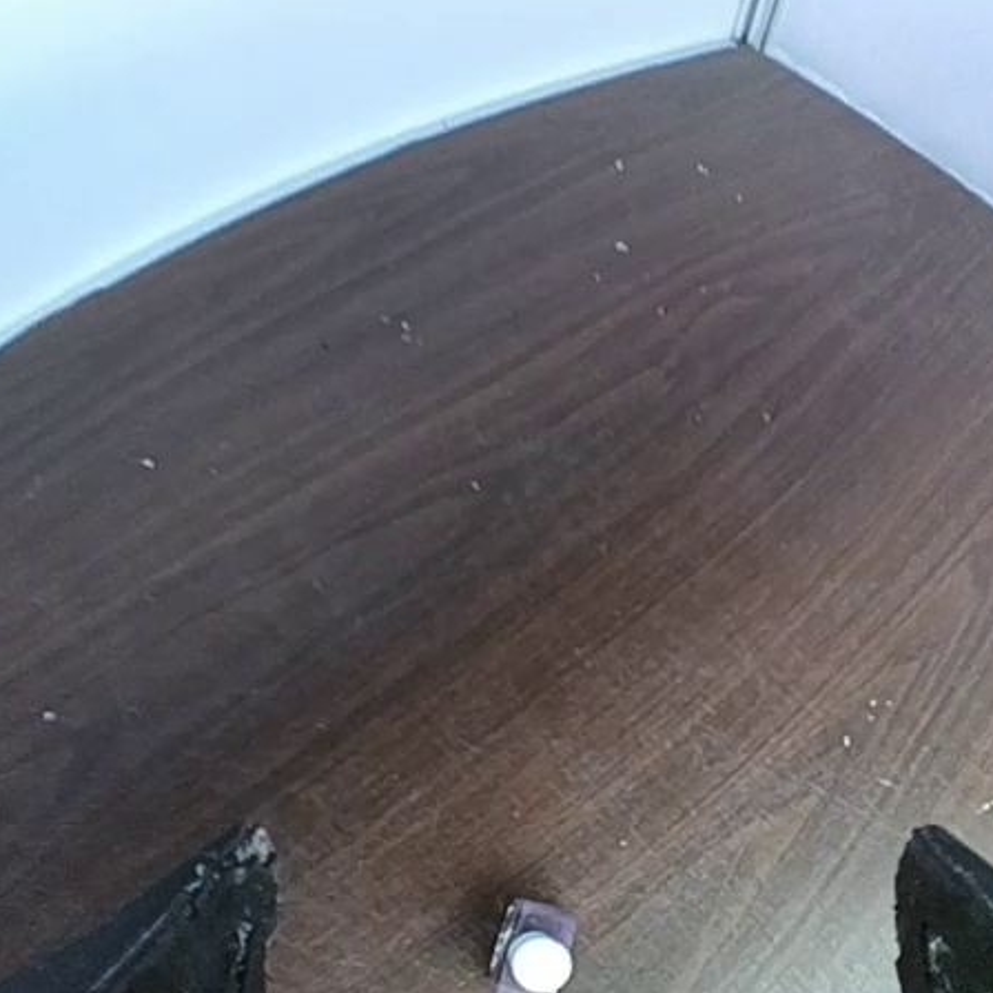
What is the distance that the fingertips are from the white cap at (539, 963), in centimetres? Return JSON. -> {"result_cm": 10.9}
